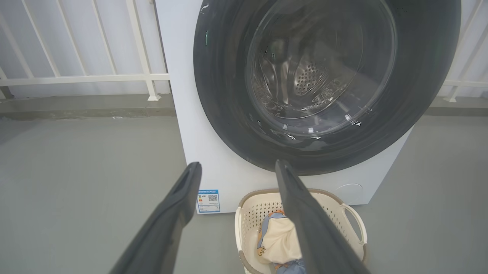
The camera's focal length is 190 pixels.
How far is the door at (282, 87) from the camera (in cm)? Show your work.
Actual size ≈ 45.7 cm
Endpoints: (196, 87), (440, 87)
Apparent size = 440 - 196 = 244 px
Distance from the camera = focal length · actual size / apparent size = 190 · 45.7 / 244 = 35.6 cm
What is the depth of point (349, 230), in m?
0.444
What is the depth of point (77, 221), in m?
0.549
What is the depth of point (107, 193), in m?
0.645
